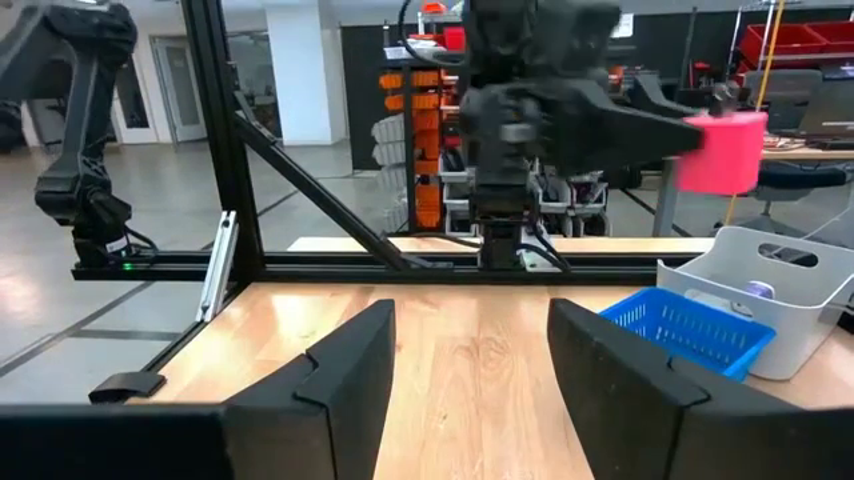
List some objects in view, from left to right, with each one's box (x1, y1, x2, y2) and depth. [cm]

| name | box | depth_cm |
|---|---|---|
| black plastic part | [88, 372, 167, 404] | 39.6 |
| white plastic bin | [371, 113, 406, 144] | 269.1 |
| white plastic bin | [372, 141, 406, 167] | 274.1 |
| white plastic bin | [378, 164, 407, 195] | 282.4 |
| blue plastic basket | [600, 288, 775, 381] | 38.8 |
| white plastic bin | [658, 227, 854, 380] | 49.7 |
| black office chair | [734, 69, 850, 237] | 234.2 |
| red plastic bin | [739, 24, 827, 67] | 404.1 |

